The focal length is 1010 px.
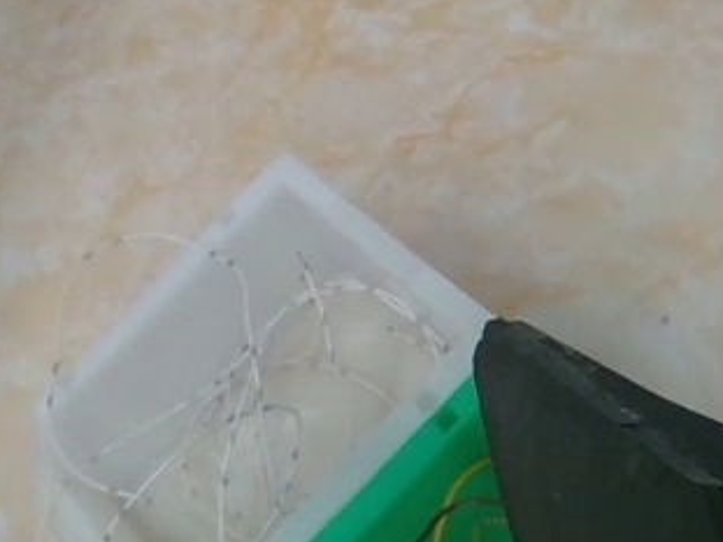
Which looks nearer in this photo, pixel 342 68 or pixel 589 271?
pixel 589 271

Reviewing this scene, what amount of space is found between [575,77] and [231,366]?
0.648 ft

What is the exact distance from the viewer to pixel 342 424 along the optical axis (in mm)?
417

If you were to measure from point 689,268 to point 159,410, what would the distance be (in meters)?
0.214

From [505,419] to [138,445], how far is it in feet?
0.977

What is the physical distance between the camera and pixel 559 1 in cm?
47.9

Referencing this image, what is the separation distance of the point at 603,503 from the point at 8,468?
0.412 metres

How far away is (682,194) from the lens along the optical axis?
0.417 metres

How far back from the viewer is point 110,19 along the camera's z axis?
23.10 inches

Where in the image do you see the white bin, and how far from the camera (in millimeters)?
(154, 338), 388 millimeters

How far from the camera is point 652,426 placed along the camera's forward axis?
0.344 feet

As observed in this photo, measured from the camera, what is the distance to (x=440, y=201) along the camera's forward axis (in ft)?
1.484

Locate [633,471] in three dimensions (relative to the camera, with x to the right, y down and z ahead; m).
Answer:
(0.026, 0.019, 0.104)

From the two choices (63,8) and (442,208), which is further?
(63,8)

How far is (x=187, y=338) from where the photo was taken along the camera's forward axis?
0.398 m

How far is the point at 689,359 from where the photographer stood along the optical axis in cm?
38.8

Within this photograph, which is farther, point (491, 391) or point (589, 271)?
point (589, 271)

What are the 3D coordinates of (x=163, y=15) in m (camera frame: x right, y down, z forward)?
(-0.116, -0.150, 0.571)
